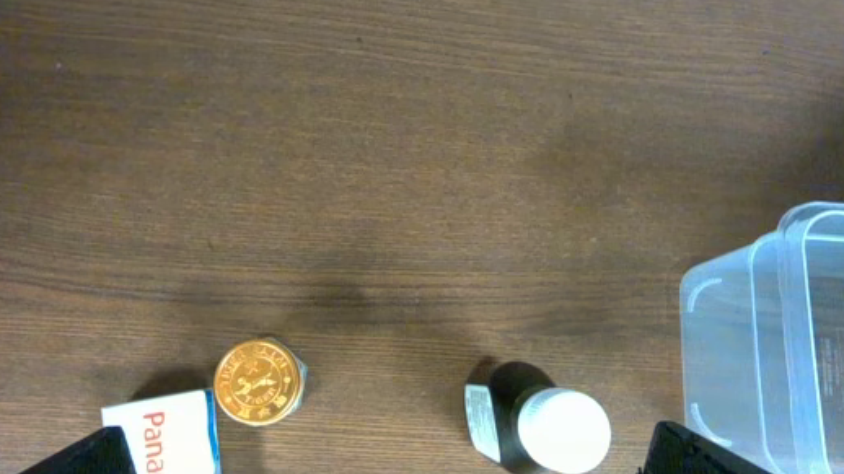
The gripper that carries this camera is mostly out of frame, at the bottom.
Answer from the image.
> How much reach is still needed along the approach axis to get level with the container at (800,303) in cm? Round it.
12 centimeters
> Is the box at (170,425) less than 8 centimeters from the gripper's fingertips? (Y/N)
N
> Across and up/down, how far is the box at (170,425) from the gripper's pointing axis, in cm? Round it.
left 11 centimeters, down 11 centimeters
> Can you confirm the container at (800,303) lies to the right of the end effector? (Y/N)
Y
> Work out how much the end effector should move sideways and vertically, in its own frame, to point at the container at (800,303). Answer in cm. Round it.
right 17 centimeters, down 4 centimeters
